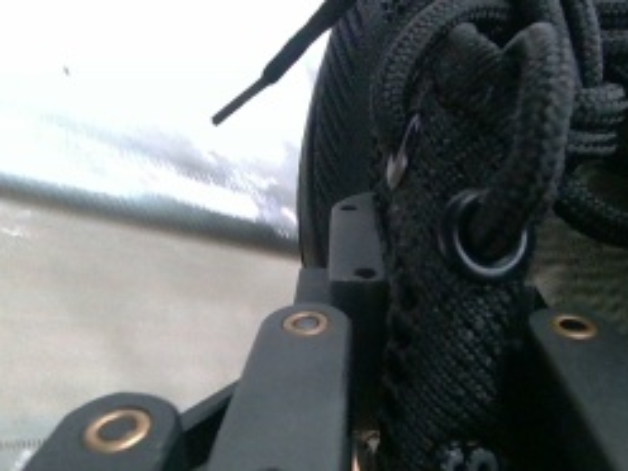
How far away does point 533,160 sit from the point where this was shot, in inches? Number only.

2.6

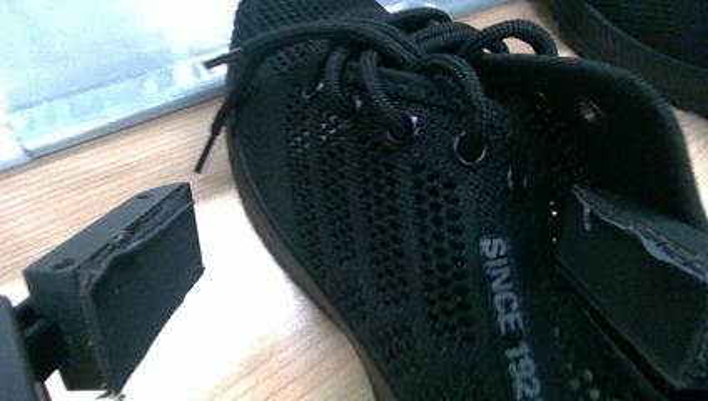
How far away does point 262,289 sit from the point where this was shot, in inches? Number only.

6.0

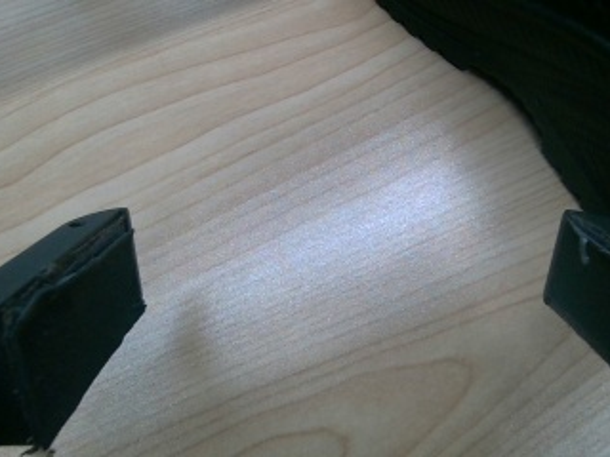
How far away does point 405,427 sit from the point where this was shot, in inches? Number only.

4.0

